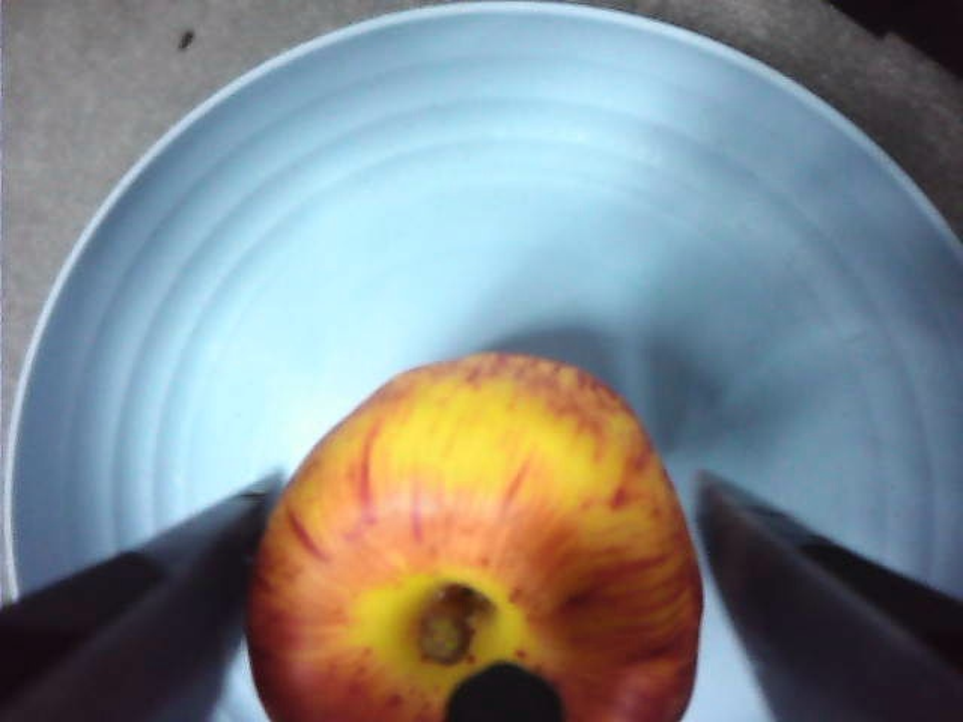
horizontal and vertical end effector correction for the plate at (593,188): 2.1 centimetres to the right / 5.4 centimetres up
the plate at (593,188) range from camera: 14.4 centimetres
